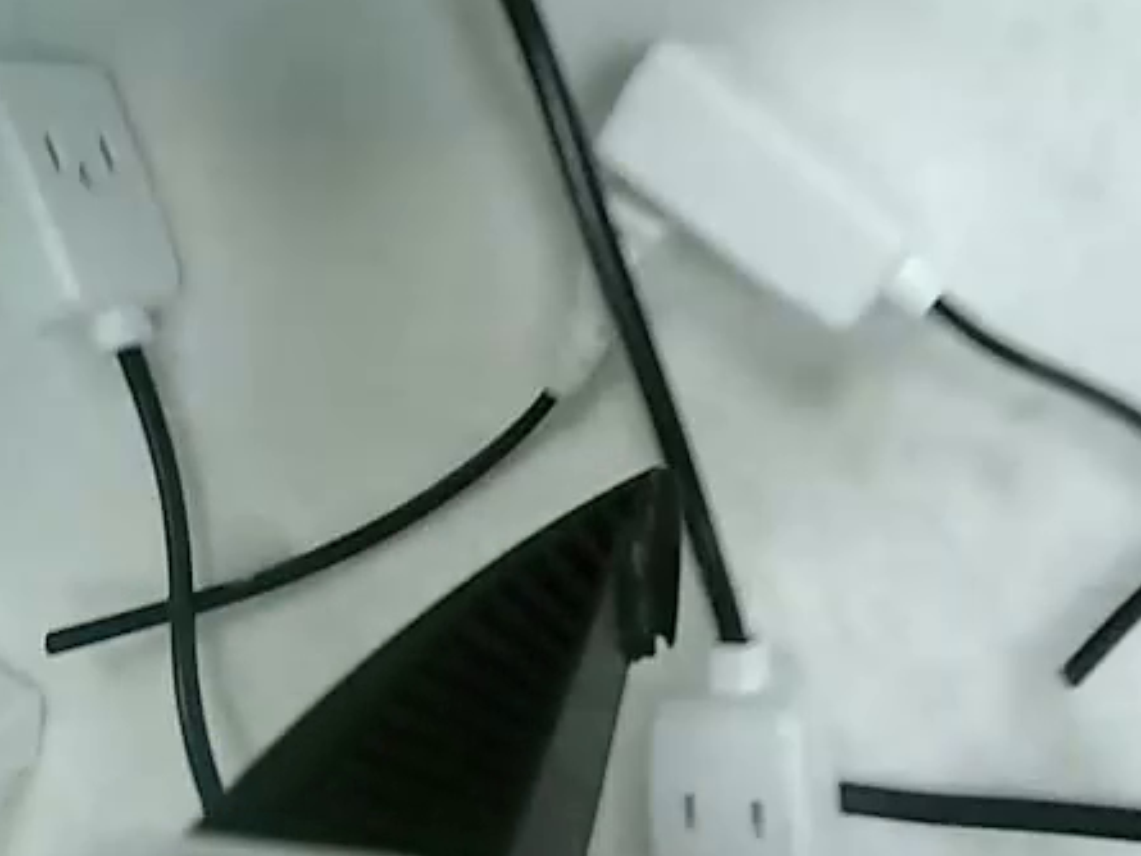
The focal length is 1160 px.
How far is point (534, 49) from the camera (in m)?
0.195
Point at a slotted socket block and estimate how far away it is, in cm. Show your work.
Location: (732, 831)
Endpoints: (649, 809), (816, 809)
Size in the image = 816 - 649 = 167 px
Real size ≈ 3.2 cm
Depth = focal length · real size / size in the image = 1160 · 3.2 / 167 = 22.2 cm
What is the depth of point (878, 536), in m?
0.207
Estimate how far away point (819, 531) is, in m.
0.210
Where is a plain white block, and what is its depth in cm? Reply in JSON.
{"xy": [749, 214], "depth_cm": 19.5}
